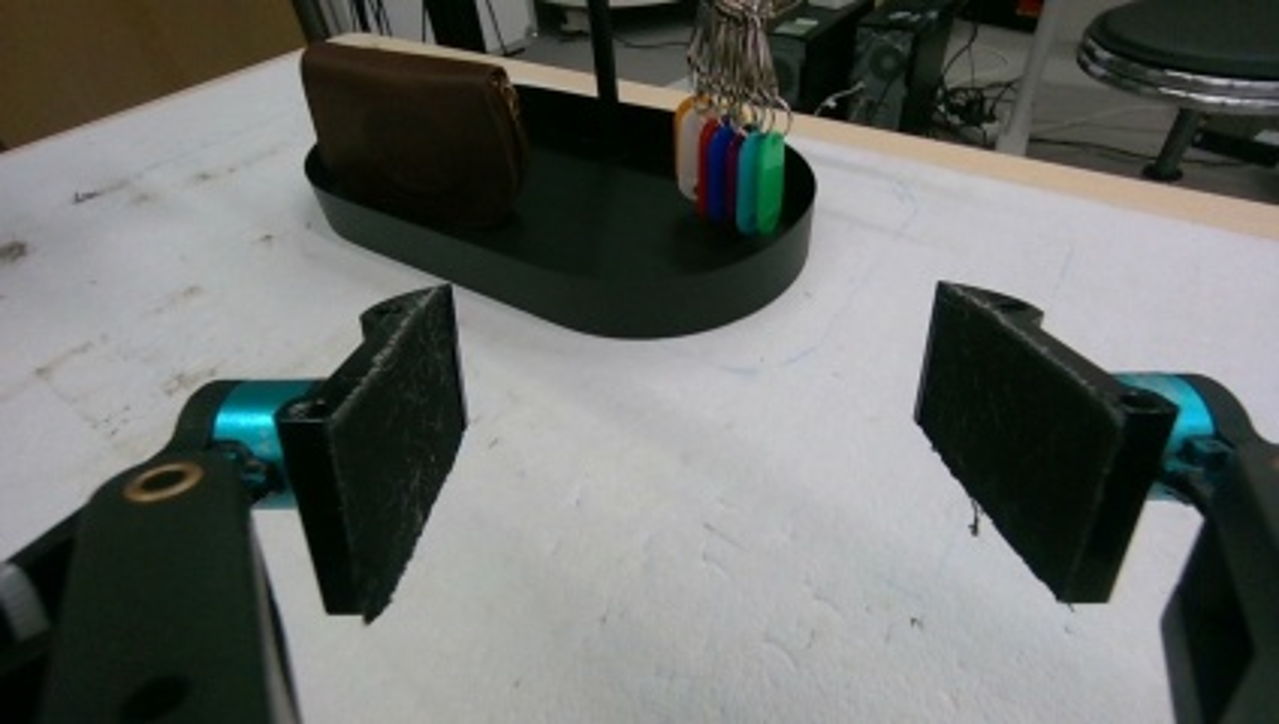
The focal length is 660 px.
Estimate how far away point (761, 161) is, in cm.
29.0
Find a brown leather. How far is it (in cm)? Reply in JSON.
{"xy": [414, 113], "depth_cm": 30.8}
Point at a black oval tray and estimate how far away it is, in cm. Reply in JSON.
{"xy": [604, 257], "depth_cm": 31.9}
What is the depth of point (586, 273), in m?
0.311
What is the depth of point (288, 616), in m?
0.194
